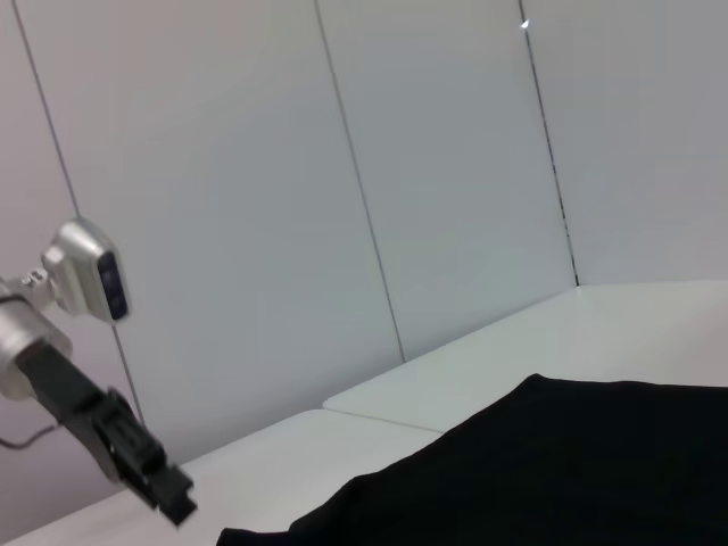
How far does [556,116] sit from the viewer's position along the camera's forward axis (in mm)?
1187

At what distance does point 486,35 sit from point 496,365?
0.575 meters

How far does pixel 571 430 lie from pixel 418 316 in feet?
1.552

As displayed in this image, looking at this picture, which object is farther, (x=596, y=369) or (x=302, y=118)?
(x=302, y=118)

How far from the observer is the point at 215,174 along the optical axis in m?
0.895

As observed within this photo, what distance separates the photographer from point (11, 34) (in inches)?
30.15

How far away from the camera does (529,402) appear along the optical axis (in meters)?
0.691

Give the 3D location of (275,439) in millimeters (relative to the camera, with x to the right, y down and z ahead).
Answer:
(-114, 197, 827)

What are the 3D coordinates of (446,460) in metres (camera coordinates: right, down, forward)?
(0.068, 0.165, 0.617)

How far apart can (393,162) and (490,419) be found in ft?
1.614

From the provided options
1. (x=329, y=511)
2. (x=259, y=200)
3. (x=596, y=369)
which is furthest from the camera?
(x=259, y=200)

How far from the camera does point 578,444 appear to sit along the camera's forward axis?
0.585m

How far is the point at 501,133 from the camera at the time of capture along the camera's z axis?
1.165 metres

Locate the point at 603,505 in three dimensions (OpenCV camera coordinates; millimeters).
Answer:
(165, 164, 493)

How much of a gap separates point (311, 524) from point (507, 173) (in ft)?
2.531

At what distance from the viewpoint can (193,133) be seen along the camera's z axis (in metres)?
0.880

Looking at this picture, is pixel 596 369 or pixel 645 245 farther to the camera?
pixel 645 245

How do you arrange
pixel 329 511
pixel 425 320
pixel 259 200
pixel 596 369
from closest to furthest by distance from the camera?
pixel 329 511, pixel 596 369, pixel 259 200, pixel 425 320

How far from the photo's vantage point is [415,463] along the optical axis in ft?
2.055

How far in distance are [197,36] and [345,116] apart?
0.754ft

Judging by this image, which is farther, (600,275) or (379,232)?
(600,275)

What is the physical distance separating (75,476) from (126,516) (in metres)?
0.139

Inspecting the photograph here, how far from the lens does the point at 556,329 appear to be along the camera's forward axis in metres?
0.999
